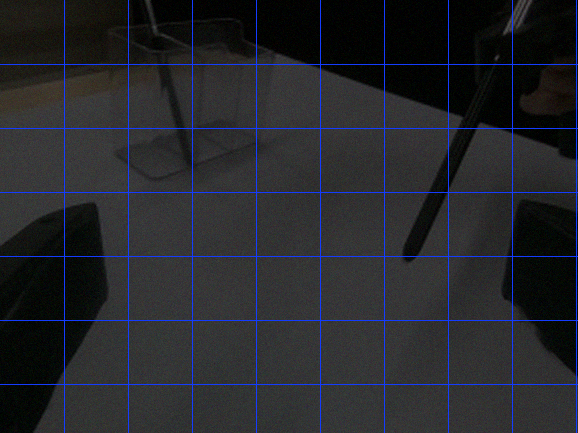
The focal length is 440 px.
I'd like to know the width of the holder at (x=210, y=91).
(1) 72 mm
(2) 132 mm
2
